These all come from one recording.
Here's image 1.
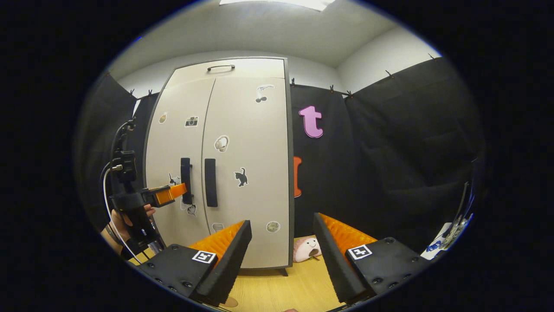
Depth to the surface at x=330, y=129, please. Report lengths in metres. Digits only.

1.187

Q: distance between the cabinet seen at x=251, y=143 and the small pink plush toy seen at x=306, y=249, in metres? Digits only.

0.798

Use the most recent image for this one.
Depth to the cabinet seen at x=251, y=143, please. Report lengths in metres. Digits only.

0.428

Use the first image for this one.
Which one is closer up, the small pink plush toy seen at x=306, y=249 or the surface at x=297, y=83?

small pink plush toy seen at x=306, y=249

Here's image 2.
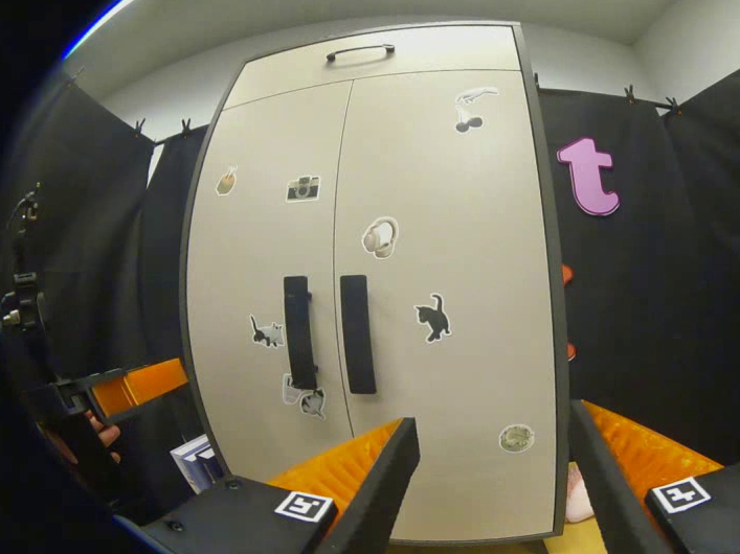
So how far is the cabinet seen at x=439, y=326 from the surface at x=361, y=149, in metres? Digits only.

0.295

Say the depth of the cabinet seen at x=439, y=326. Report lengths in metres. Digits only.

0.393

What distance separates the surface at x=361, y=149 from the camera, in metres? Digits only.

0.448

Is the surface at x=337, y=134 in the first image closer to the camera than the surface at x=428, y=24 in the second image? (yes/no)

No.

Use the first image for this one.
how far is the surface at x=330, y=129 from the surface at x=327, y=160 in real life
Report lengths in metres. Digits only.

0.325

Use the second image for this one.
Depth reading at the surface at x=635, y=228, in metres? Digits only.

0.863

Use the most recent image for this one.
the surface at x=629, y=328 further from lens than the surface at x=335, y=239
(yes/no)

Yes.

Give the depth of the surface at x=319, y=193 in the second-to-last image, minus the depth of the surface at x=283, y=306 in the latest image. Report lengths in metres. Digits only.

0.660

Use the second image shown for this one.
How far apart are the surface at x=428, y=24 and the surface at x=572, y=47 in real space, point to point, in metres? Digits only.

1.836

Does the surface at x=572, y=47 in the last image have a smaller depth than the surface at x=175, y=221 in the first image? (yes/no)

No.

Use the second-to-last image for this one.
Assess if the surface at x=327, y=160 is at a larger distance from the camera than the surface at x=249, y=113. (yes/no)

Yes.

